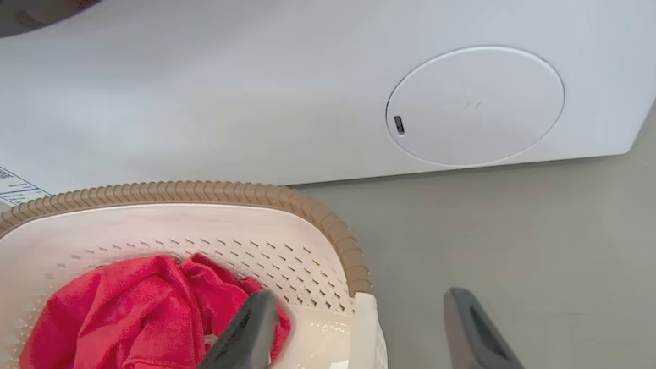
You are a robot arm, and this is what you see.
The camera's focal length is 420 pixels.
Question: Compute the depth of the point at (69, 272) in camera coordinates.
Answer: 31.3 cm.

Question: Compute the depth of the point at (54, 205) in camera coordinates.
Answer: 27.5 cm.

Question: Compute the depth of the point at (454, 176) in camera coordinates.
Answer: 34.9 cm.

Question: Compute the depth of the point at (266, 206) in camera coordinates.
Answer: 23.2 cm.

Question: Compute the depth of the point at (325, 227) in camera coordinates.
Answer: 21.7 cm.

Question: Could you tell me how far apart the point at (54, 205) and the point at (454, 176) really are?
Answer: 29.4 cm.

